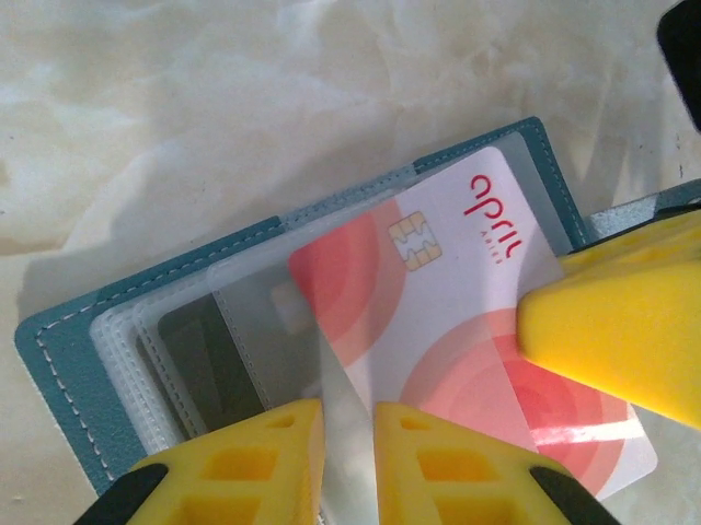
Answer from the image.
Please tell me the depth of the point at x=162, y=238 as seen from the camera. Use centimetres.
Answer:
9.4
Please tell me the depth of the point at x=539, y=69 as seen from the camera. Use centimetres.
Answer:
15.6
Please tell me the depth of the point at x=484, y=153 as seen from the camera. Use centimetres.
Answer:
9.8
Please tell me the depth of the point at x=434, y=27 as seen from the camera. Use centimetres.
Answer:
13.4
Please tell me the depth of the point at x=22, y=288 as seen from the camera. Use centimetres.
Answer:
8.2
